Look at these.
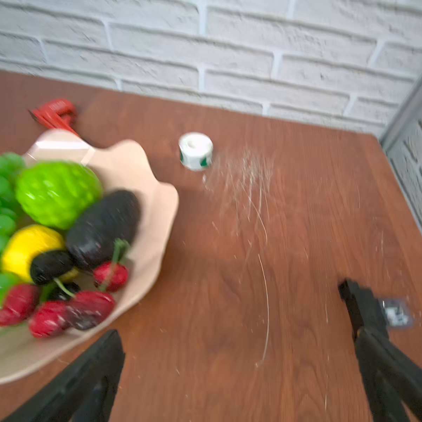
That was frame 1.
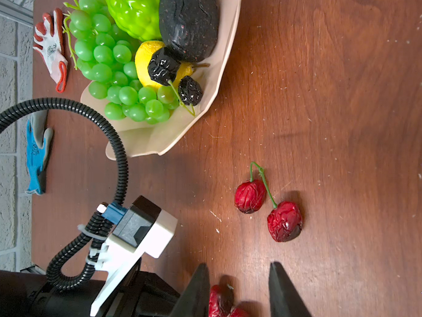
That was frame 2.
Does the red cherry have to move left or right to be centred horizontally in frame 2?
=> left
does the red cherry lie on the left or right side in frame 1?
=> left
